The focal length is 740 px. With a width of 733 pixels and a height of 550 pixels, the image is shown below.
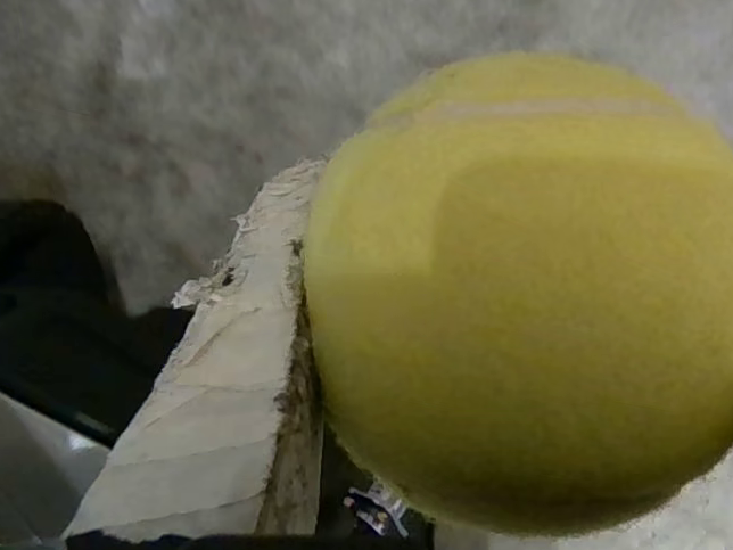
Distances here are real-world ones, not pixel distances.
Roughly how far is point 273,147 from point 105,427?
24.5 centimetres

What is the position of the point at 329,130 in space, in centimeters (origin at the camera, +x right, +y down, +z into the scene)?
(-2.5, -9.9, 50.3)

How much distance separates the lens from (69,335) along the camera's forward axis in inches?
13.98

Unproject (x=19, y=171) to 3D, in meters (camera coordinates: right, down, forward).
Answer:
(-0.247, -0.075, 0.553)

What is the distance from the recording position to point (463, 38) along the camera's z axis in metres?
0.461

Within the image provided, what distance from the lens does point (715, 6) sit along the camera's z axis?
426mm

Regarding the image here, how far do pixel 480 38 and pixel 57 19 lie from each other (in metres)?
0.280

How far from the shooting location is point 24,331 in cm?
34.1

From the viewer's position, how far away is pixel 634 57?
448 millimetres

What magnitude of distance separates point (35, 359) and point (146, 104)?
239mm

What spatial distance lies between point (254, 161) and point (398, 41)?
13.2cm

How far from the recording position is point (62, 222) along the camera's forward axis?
1.719ft

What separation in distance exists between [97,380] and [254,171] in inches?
8.65

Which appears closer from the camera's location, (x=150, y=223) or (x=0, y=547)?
(x=0, y=547)

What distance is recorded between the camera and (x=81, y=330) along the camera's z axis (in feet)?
1.190

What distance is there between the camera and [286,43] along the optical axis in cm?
48.2

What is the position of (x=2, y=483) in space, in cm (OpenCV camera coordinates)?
(-15.4, 8.9, 33.9)

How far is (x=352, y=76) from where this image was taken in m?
0.485

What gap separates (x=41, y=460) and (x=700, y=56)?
42.7cm
